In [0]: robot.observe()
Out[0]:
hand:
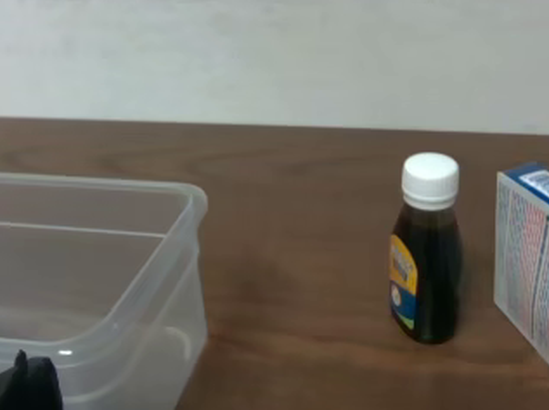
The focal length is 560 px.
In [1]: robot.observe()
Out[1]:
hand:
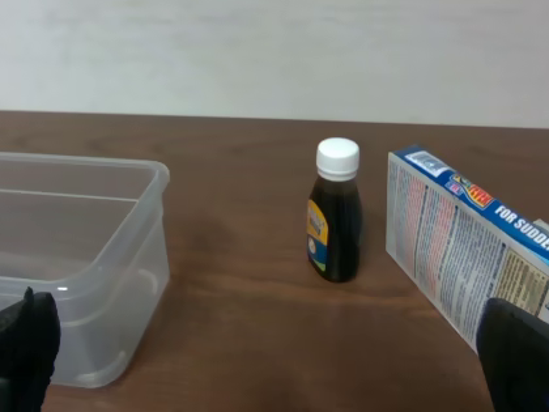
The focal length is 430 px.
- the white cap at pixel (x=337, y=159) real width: 0.03 m.
